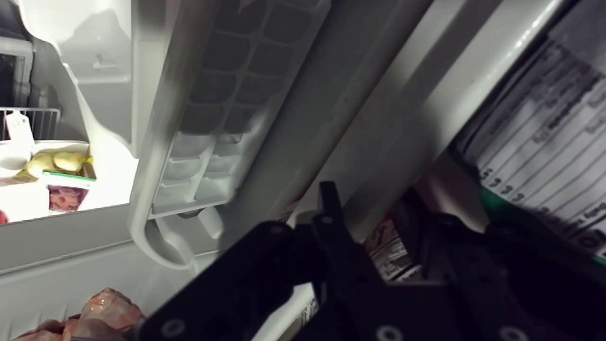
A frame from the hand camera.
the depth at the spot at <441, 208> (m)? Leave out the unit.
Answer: 0.150
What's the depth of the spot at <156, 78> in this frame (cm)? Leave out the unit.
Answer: 46.8
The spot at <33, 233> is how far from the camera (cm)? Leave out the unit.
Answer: 45.9
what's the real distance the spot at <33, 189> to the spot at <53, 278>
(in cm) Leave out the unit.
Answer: 45.9
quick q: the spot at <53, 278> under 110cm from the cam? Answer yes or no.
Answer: yes
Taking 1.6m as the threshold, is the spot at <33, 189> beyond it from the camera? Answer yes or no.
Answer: no
